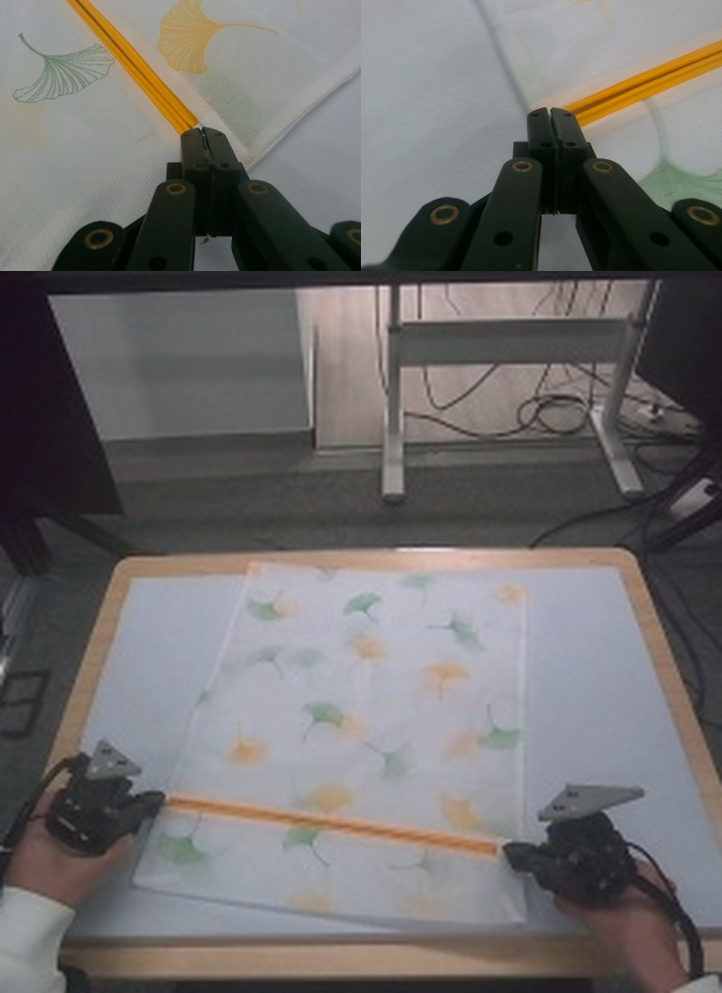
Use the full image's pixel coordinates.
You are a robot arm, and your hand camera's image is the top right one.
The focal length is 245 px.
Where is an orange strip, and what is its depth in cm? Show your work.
Location: (667, 70)
Endpoints: (667, 63), (677, 85)
Apparent size = sqrt((677 - 667)^2 + (85 - 63)^2) = 24 px
True size ≈ 1.5 cm
Depth = focal length * true size / apparent size = 245 * 1.5 / 24 = 15.3 cm
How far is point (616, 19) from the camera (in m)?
0.151
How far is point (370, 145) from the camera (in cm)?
13.3
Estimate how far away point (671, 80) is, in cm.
14.4
